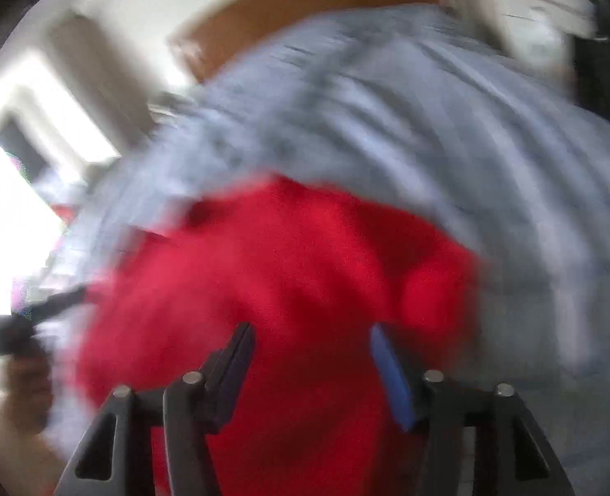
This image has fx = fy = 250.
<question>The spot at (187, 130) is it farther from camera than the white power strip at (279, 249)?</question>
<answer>no white power strip in this image</answer>
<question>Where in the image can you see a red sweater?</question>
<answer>(292, 276)</answer>
